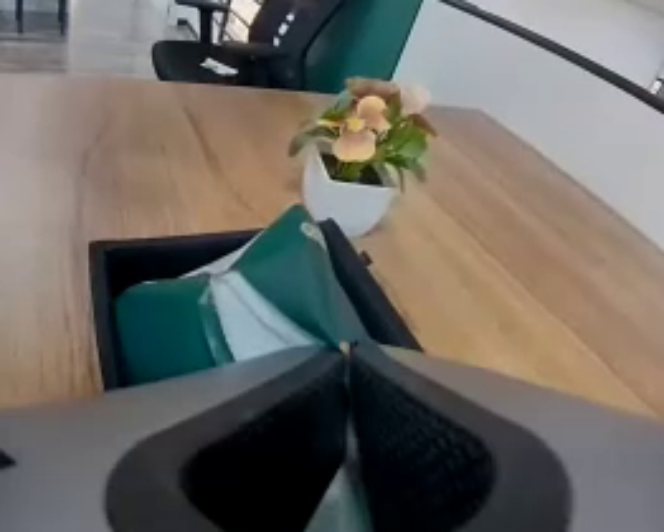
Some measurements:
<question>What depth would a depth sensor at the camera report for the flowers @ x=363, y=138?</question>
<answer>About 277 millimetres</answer>
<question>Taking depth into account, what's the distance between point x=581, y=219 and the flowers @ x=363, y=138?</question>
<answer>About 520 millimetres</answer>
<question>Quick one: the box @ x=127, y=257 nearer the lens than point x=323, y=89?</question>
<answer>Yes</answer>
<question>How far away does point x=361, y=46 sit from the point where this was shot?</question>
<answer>About 1220 millimetres</answer>
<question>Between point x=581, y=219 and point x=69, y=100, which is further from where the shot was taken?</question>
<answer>Point x=581, y=219</answer>
